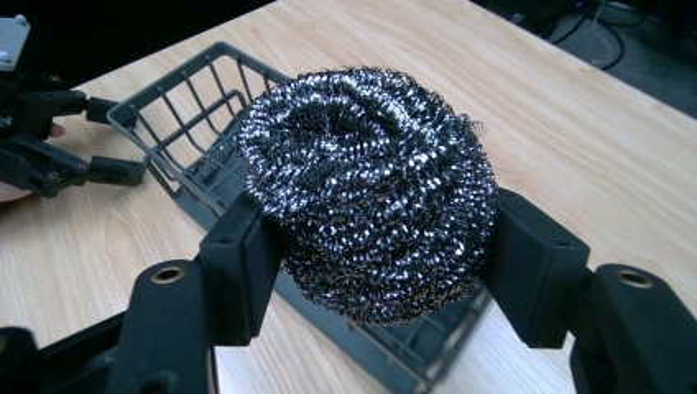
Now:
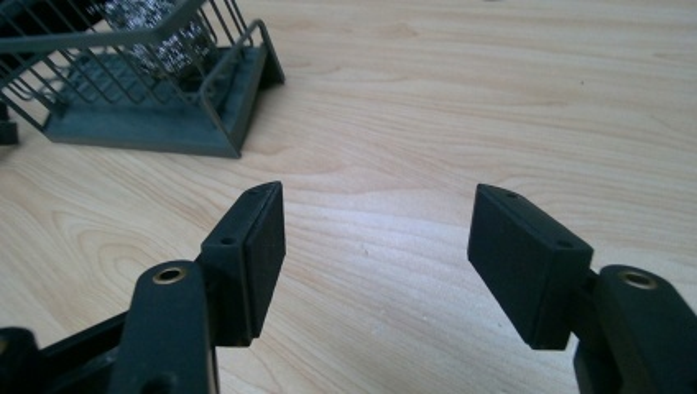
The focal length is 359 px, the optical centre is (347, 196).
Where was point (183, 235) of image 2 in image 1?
out of view
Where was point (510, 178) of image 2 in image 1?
out of view
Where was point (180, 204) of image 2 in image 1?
out of view
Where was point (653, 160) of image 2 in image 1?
out of view
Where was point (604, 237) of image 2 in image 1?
out of view
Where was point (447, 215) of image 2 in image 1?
out of view
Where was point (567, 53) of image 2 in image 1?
out of view
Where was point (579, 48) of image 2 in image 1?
out of view
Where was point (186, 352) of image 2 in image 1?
on the gripper
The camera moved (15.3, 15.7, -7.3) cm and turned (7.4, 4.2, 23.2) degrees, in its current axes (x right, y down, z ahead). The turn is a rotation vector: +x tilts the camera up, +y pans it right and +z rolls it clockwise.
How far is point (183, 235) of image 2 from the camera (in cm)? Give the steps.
Same point in image 1: out of view, so can't triangulate
Estimated depth ≈ 23.7 cm
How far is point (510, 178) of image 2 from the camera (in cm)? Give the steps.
Same point in image 1: out of view, so can't triangulate
Estimated depth ≈ 20.5 cm
